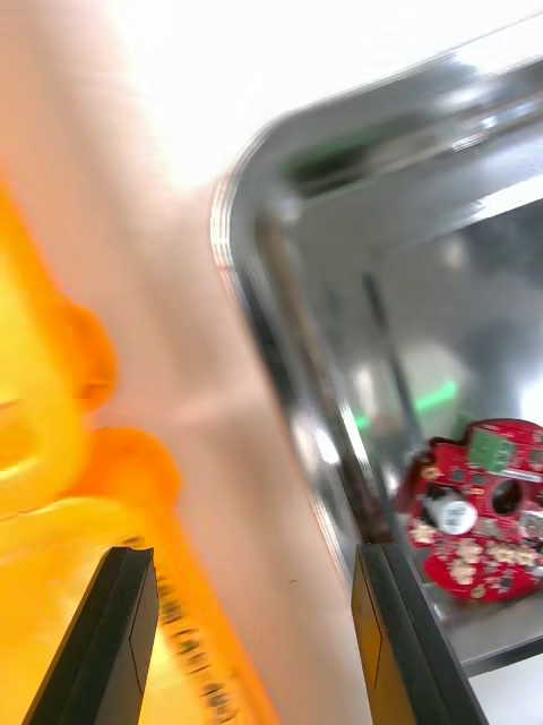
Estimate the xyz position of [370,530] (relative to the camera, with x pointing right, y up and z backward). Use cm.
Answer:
(5.4, -8.8, -21.7)

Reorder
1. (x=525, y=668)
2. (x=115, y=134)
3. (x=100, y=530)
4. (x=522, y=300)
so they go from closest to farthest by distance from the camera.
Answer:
(x=100, y=530), (x=115, y=134), (x=522, y=300), (x=525, y=668)

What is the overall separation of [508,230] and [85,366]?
182 mm

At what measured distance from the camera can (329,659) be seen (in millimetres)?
244

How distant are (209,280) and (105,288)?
0.04m

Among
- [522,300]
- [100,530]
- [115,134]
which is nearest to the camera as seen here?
[100,530]

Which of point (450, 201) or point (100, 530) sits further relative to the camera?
point (450, 201)

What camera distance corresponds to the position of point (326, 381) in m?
0.20

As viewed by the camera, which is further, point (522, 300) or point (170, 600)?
point (522, 300)

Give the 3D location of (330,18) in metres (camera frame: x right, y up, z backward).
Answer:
(0.026, 0.122, -0.161)

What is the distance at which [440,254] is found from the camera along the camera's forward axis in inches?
7.30

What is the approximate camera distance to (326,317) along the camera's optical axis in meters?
0.19

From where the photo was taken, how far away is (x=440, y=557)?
212 mm

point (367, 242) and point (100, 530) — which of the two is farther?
point (367, 242)

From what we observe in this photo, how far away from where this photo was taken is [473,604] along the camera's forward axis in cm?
22.2

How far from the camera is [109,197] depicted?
0.17 m

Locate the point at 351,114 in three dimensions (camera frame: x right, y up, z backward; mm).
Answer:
(29, 76, -141)

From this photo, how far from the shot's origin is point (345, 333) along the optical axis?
0.629ft

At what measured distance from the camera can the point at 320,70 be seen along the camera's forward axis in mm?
165

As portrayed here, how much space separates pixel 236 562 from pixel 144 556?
14.1cm

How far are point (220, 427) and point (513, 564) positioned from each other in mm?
161

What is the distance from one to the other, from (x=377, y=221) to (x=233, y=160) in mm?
62
